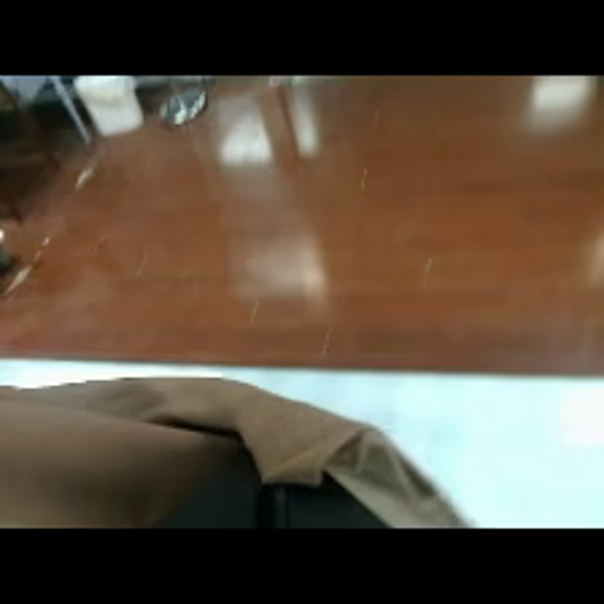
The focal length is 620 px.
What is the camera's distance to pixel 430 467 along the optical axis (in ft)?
2.267

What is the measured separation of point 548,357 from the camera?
2.436 feet

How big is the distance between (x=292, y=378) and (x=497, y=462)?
0.271 meters

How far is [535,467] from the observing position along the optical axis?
2.173 ft

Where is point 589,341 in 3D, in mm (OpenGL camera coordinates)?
(392, -5, -743)

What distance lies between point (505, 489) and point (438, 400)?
13.0 centimetres

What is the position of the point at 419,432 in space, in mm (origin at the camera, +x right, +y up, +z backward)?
(183, -112, -721)

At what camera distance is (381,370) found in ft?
2.614

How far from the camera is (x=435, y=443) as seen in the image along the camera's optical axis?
70.7cm

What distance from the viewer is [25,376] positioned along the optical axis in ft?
3.113

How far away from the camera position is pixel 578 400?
2.287 feet

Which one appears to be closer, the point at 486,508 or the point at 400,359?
the point at 486,508

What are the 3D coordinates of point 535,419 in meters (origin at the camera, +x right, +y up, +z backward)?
(0.307, -0.093, -0.696)

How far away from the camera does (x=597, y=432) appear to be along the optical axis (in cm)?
66.8

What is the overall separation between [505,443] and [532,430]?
0.111 ft

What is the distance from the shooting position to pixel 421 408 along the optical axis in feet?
2.429

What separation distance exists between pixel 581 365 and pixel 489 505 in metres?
0.211

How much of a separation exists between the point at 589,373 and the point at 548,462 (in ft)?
0.418

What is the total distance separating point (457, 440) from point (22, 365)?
655mm
